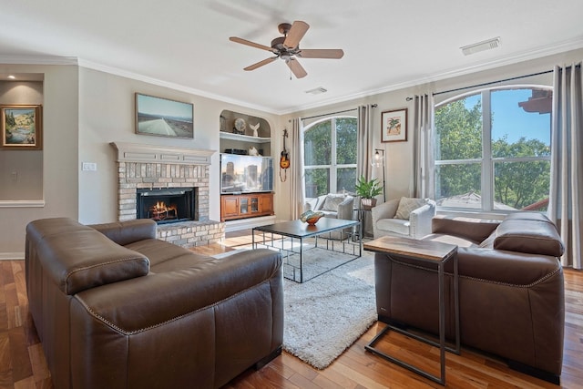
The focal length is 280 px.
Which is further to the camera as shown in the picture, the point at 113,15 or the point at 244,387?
the point at 113,15

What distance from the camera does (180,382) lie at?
1.15 m

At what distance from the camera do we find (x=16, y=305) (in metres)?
2.42

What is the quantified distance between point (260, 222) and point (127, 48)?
4058 millimetres

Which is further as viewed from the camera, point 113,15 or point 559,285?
point 113,15

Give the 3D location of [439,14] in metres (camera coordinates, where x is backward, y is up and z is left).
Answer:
(-2.79, 1.77, -1.45)

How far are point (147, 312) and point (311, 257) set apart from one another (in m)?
2.93

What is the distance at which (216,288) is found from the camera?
4.22 ft

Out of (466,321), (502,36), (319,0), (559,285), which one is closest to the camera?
(559,285)

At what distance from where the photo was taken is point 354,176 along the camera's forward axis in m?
5.73

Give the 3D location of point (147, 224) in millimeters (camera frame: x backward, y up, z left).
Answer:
(-2680, -283, 1358)

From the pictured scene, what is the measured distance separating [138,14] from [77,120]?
195cm

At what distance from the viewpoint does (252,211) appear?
6.37m

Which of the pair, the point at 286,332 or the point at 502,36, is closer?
the point at 286,332

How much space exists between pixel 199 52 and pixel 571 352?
443 centimetres

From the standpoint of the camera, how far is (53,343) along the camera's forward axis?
1279 millimetres

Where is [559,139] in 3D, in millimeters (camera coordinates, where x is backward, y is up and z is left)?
(-3475, 667, -3272)

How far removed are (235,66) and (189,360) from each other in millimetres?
3868

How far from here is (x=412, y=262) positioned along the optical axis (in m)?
1.86

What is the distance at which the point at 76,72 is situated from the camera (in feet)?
12.7

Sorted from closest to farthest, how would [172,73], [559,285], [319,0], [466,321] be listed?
1. [559,285]
2. [466,321]
3. [319,0]
4. [172,73]

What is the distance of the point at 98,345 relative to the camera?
934 millimetres

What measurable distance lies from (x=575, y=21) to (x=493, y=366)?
3.56 meters
